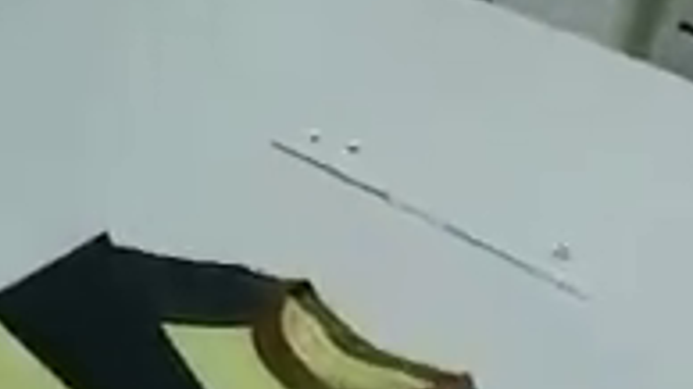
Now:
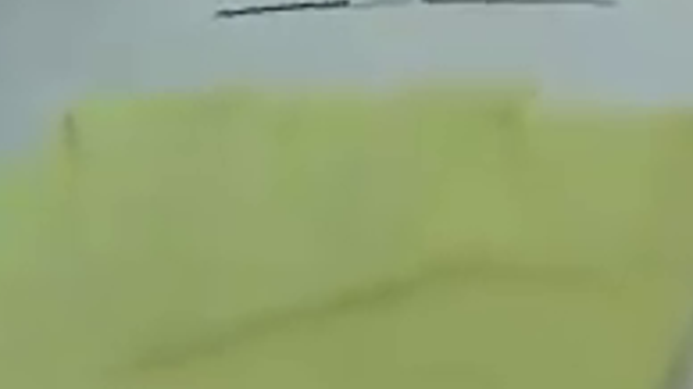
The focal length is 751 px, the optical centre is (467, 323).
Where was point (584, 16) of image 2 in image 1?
[568, 306]
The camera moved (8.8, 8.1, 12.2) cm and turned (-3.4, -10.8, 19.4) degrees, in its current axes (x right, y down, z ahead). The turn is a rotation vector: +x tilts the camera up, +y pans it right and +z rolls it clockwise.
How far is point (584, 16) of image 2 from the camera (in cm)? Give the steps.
Same point in image 1: (568, 306)
Lens distortion: too large to triangulate
Depth by eye ≈ 36.0 cm
